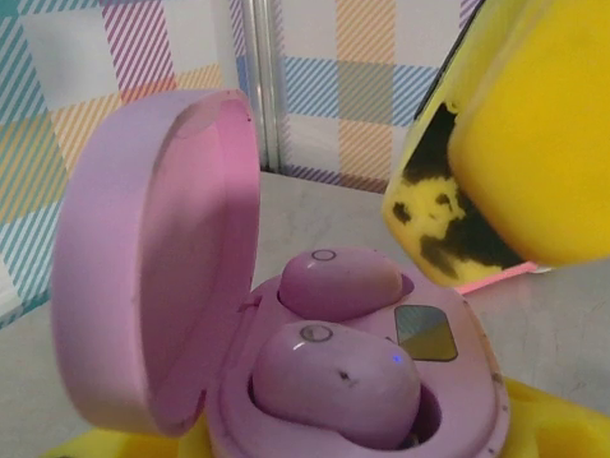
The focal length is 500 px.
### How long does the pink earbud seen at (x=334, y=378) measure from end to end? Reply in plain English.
It's 20 millimeters long.

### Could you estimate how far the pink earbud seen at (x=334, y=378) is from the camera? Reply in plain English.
58 millimeters, roughly.

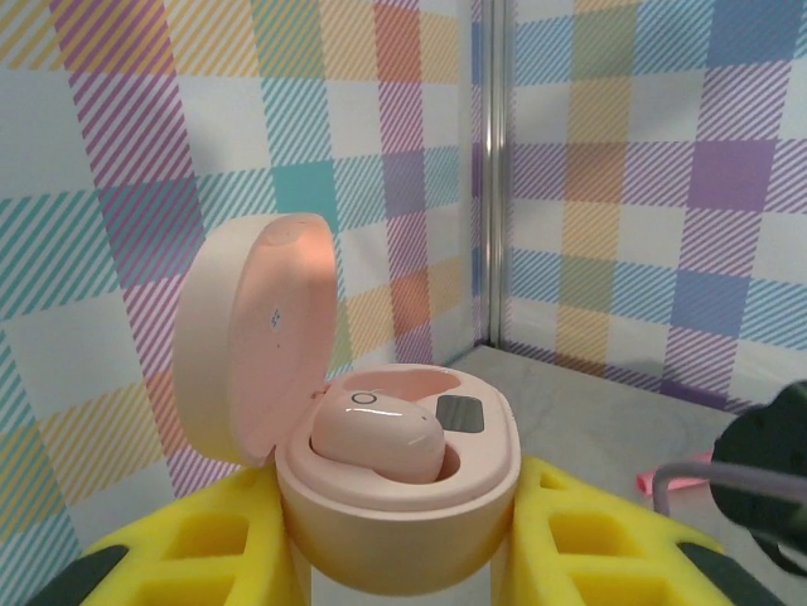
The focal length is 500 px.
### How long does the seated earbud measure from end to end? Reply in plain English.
It's 21 millimeters long.

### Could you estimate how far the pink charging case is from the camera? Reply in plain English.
81 millimeters, roughly.

